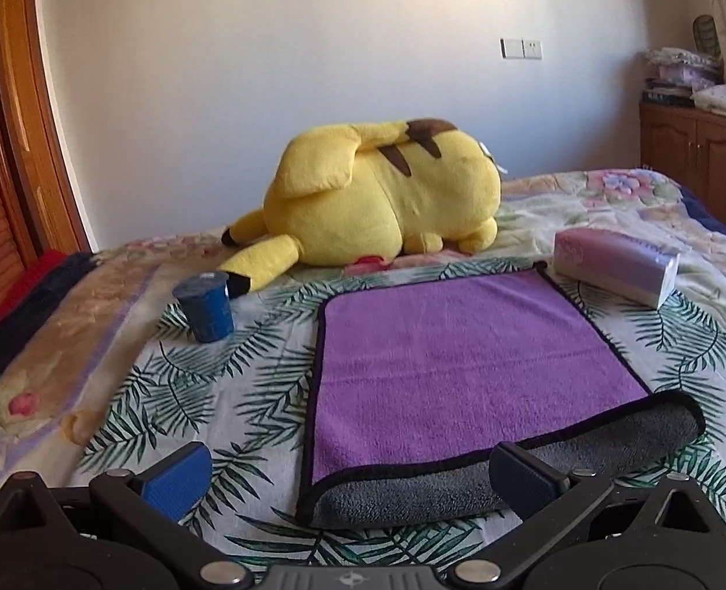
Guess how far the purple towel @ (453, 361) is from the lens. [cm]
37.9 centimetres.
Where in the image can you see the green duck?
Not in the image.
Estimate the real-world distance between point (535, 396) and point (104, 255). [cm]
89.9 centimetres.
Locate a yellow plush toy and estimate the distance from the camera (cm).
(378, 199), 64.9 centimetres
